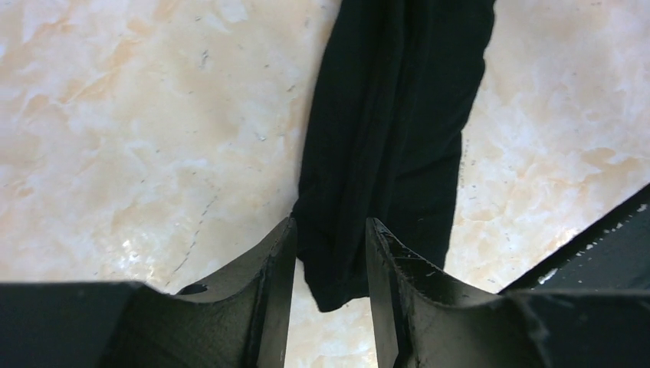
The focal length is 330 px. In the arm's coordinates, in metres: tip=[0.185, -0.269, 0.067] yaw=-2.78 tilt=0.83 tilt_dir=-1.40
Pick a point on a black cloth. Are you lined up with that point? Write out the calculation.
Black cloth: at (402, 65)
Where the gripper would land if lowered straight down: (316, 214)
Gap right in the image ≈ 0.049 m
Gap up in the image ≈ 0.085 m
Image right, in the arm's axes = (cos(yaw), sin(yaw)) = (cos(-2.78), sin(-2.78)) = (-0.935, -0.354)
Image up, in the arm's axes = (-sin(yaw), cos(yaw)) = (0.354, -0.935)
Move = gap right · image right + gap up · image up = 0.049 · (-0.935, -0.354) + 0.085 · (0.354, -0.935) = (-0.016, -0.097) m
Goal = tip + move = (0.185, -0.269) + (-0.016, -0.097) = (0.169, -0.366) m
Length of the move = √((-0.016)² + (-0.097)²) = 0.098 m
Lined up (within 0.02 m)? 0.098 ≥ 0.02, so no
